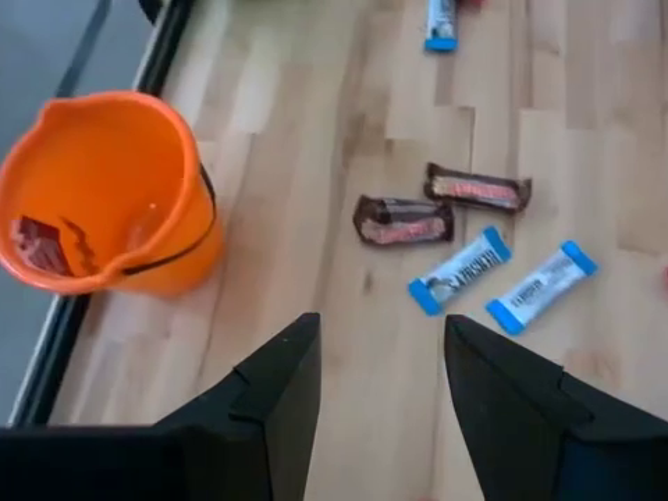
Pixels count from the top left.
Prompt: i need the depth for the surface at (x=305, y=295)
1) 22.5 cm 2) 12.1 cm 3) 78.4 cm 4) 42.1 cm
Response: 4) 42.1 cm

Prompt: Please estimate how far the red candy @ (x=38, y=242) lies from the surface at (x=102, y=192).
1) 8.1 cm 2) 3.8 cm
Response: 1) 8.1 cm

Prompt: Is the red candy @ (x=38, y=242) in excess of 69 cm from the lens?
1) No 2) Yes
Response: 1) No

